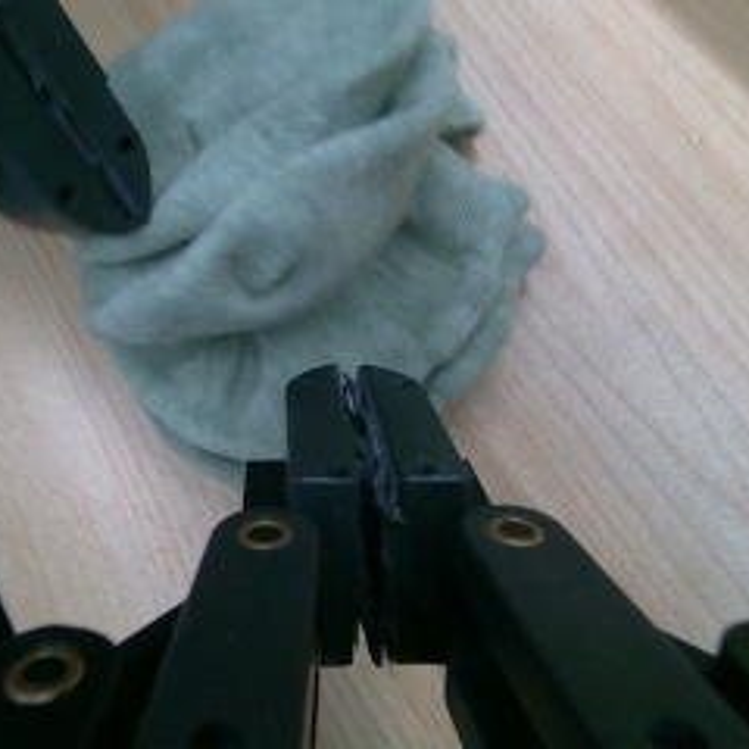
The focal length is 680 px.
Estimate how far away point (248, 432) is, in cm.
11.0
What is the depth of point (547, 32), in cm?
14.4
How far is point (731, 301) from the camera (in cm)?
12.4
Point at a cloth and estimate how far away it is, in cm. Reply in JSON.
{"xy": [332, 248], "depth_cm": 10.7}
